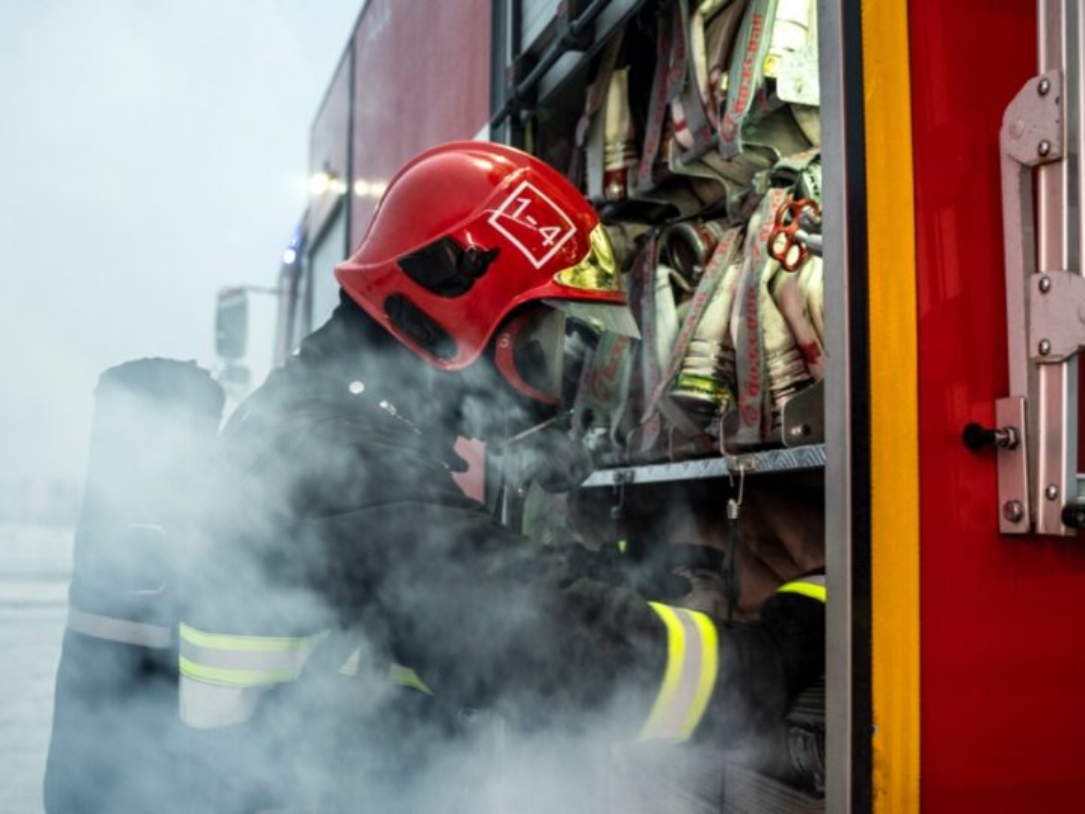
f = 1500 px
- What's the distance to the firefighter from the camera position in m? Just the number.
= 1.46
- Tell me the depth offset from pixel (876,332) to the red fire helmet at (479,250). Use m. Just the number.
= 0.42
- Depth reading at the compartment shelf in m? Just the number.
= 1.77
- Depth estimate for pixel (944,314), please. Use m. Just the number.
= 1.31
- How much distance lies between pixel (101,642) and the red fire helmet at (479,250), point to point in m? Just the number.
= 0.60
